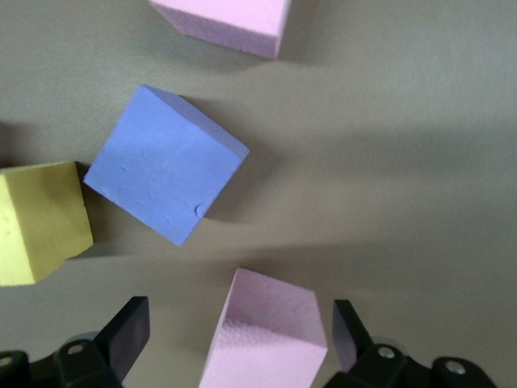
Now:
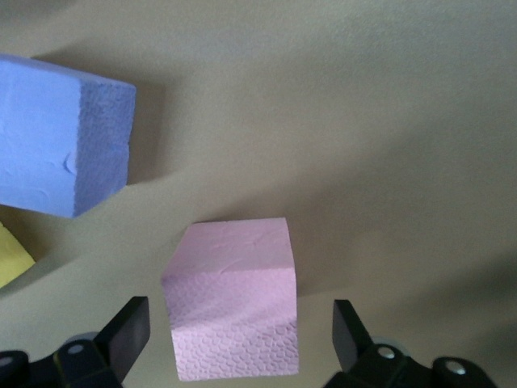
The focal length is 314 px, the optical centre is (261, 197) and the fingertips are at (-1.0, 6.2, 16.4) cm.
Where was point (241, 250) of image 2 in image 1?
[284, 315]
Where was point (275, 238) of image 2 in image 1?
[309, 311]
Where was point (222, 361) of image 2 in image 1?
out of view
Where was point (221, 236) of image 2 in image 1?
[266, 292]
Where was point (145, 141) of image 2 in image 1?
[235, 191]
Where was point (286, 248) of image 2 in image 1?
[319, 326]
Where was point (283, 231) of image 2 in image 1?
[314, 307]
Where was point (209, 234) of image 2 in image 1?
[256, 286]
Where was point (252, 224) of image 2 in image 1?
[289, 288]
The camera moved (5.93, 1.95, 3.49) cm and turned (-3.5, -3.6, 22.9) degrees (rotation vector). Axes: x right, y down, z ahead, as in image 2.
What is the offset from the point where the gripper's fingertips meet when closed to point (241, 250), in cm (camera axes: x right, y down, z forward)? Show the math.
Match in image 1: (284, 315)
Lens distortion: small
With the camera's turn undone = (284, 315) rotated by (3.5, 3.6, -22.9) degrees = (343, 273)
Disparity in x = 343 - 241 = 102 px
Pixels from centre = 343 - 261 = 82 px
Depth = (focal length * move right - pixels from centre * move ahead) / disparity = (314 * 5.93 - 82 * 3.49) / 102 = (1862.02 - 286.18) / 102 = 1575.84 / 102 = 15.4 cm
Right of the camera = (x - centre x) * depth / focal length = (241 - 261) * 15.4 / 314 = -1.0 cm
Down from the camera = (y - centre y) * depth / focal length = (250 - 197) * 15.4 / 314 = 2.6 cm
From the fingertips = (right, down, depth) - fingertips = (-1.0, 2.6, 15.4) - (-1.0, 6.2, 16.4) = (0.0, -3.6, -1.0) cm
Would the fingertips close on that exact spot? no
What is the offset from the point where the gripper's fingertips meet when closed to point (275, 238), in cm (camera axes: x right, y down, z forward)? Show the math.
Match in image 1: (309, 311)
Lens distortion: small
With the camera's turn undone = (309, 311) rotated by (3.5, 3.6, -22.9) degrees = (365, 261)
Disparity in x = 365 - 275 = 90 px
Pixels from centre = 365 - 261 = 104 px
Depth = (focal length * move right - pixels from centre * move ahead) / disparity = (314 * 5.93 - 104 * 3.49) / 90 = (1862.02 - 362.96) / 90 = 1499.06 / 90 = 16.7 cm
Right of the camera = (x - centre x) * depth / focal length = (275 - 261) * 16.7 / 314 = 0.7 cm
Down from the camera = (y - centre y) * depth / focal length = (238 - 197) * 16.7 / 314 = 2.2 cm
From the fingertips = (right, down, depth) - fingertips = (0.7, 2.2, 16.7) - (-1.0, 6.2, 16.4) = (1.7, -4.0, 0.3) cm
Would the fingertips close on that exact spot? no
